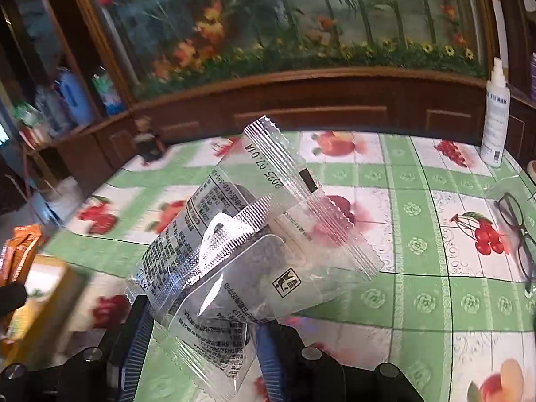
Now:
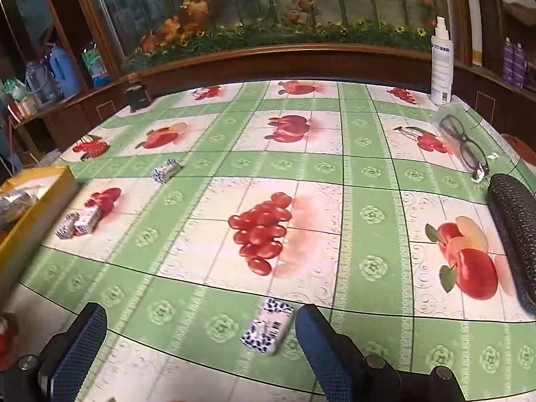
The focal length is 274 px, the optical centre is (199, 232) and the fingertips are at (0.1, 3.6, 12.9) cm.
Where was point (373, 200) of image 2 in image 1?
[422, 351]
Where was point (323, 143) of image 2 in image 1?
[371, 251]
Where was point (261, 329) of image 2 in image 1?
out of view
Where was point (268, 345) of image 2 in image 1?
out of view
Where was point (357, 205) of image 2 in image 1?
[404, 362]
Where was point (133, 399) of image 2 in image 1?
out of view
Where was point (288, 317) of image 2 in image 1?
out of view
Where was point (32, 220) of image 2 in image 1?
[38, 328]
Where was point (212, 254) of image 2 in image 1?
out of view
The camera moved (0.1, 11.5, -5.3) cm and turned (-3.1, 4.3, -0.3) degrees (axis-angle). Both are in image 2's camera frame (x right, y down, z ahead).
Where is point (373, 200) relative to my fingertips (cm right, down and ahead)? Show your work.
Match in image 1: (422, 351)
Lens distortion: too large to triangulate
Depth ≈ 21.3 cm
Right of the camera ≈ 15.9 cm
Down from the camera ≈ -2.9 cm
From the fingertips = (right, down, depth) - fingertips = (15.9, -2.9, 21.3) - (0.1, 3.6, 12.9) = (15.8, -6.5, 8.4) cm
Is that point where the fingertips would close? no
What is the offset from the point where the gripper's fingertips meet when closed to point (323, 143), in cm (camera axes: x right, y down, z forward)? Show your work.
Match in image 1: (371, 251)
Lens distortion: too large to triangulate
Depth ≈ 29.7 cm
Right of the camera ≈ 15.1 cm
Down from the camera ≈ -10.8 cm
From the fingertips = (right, down, depth) - fingertips = (15.1, -10.8, 29.7) - (0.1, 3.6, 12.9) = (15.0, -14.4, 16.8) cm
Is that point where the fingertips would close? no
